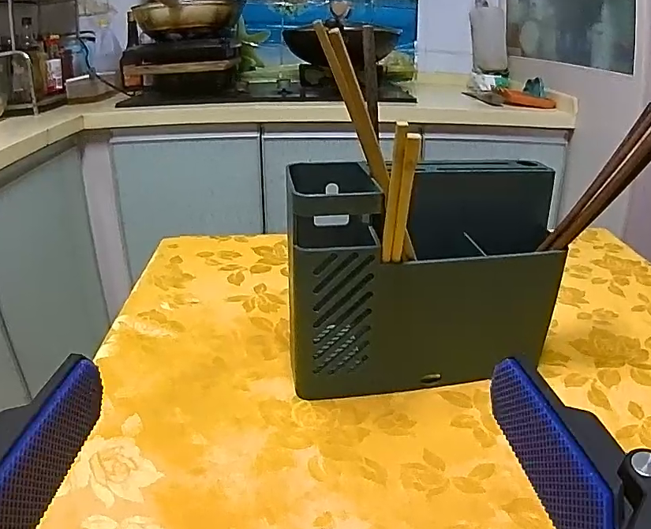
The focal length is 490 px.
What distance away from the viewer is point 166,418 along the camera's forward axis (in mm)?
339

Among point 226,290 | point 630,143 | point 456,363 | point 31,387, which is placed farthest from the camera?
point 31,387

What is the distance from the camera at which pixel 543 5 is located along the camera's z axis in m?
1.139

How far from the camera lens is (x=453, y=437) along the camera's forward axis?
32.6 centimetres

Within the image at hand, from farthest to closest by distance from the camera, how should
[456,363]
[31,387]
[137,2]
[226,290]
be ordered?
[137,2], [31,387], [226,290], [456,363]

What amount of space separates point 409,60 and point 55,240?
1204mm

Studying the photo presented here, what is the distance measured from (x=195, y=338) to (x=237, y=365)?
0.059 metres

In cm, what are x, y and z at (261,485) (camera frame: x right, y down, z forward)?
(-3.9, 14.2, 28.8)

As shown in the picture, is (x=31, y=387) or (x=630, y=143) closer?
(x=630, y=143)

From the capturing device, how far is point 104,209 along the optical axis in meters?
1.122

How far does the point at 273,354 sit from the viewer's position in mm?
418

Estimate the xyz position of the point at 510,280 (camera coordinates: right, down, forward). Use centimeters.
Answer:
(13.6, 1.3, 34.0)

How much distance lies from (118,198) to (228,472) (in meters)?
0.970

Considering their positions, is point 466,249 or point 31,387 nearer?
point 466,249

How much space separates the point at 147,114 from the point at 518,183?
0.909 meters

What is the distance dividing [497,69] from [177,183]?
1.044 metres

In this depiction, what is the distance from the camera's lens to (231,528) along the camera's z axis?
0.840 feet

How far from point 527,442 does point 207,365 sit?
0.339 meters

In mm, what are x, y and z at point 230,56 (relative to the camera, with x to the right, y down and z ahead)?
(-239, -527, 1142)

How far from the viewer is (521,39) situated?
4.320 feet

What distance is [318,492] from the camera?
28.4cm

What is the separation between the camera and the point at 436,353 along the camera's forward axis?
1.183 ft
